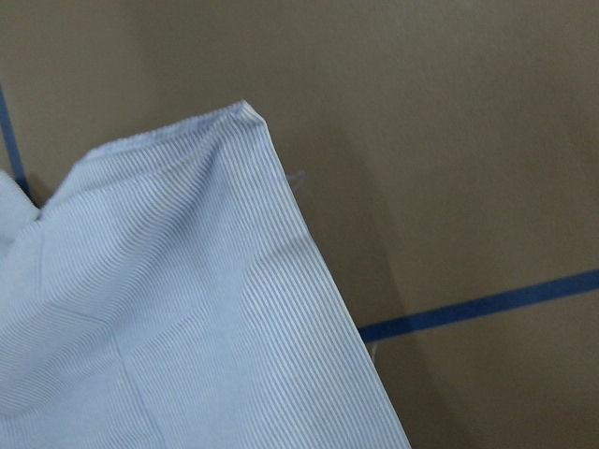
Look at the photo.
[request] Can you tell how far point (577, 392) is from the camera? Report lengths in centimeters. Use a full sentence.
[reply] Point (577, 392) appears at a camera distance of 22.0 centimeters.
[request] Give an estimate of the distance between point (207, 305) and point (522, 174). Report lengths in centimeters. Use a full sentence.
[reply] The distance separating point (207, 305) and point (522, 174) is roughly 18.7 centimeters.
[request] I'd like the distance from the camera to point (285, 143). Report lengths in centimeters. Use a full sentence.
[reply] The depth of point (285, 143) is 25.6 centimeters.
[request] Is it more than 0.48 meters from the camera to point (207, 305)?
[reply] No
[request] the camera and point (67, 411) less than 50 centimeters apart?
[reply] Yes
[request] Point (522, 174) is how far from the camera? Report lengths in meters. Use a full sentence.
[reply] Relative to the camera, point (522, 174) sits at a depth of 0.224 meters.
